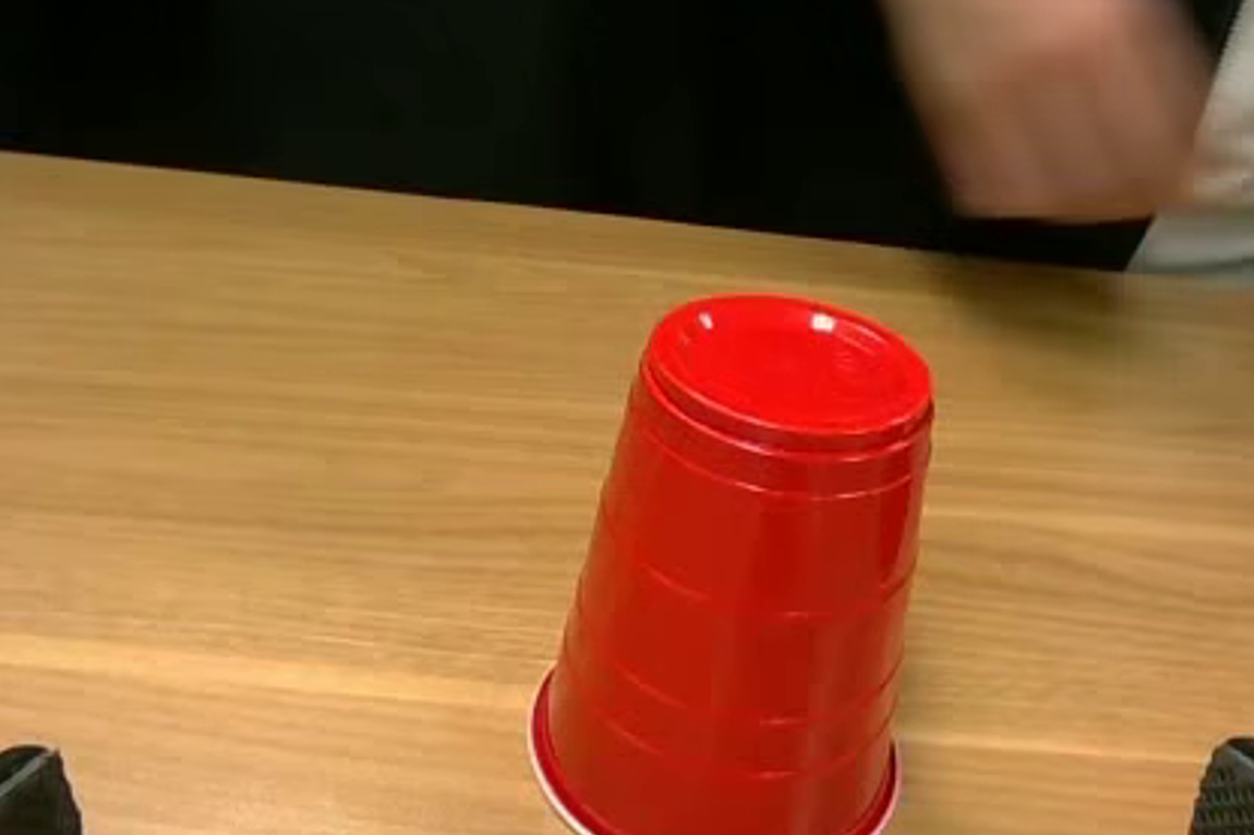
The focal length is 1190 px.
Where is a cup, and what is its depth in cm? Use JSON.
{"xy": [718, 691], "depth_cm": 24.6}
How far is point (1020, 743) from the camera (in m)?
0.316
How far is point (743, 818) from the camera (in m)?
0.260
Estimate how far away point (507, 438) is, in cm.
41.8
